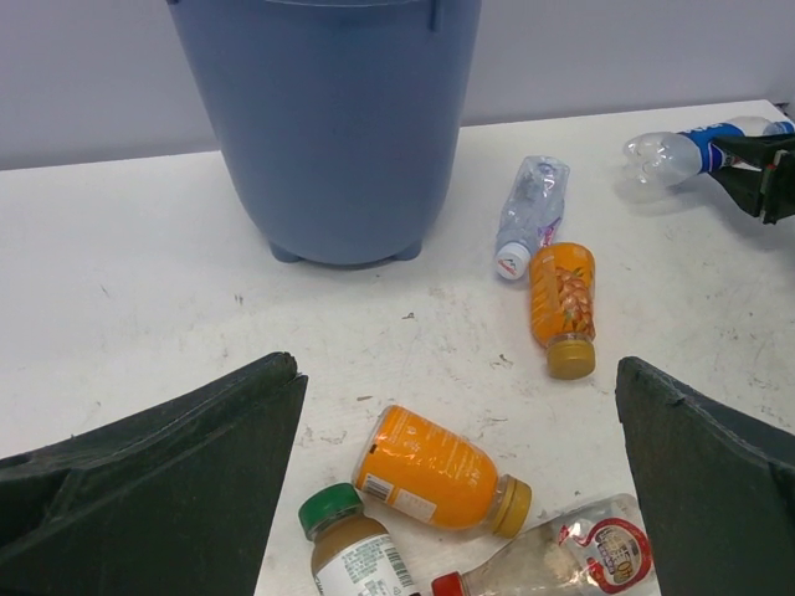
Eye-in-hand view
Operator: Project the fingertip-to-orange bottle near (424, 471) vector onto the approach axis: how long is it?
Robot: 55 millimetres.
Operator: How much lateral travel brings the tool tip in line with the orange bottle near (424, 471)?
Robot: Left by 28 millimetres.
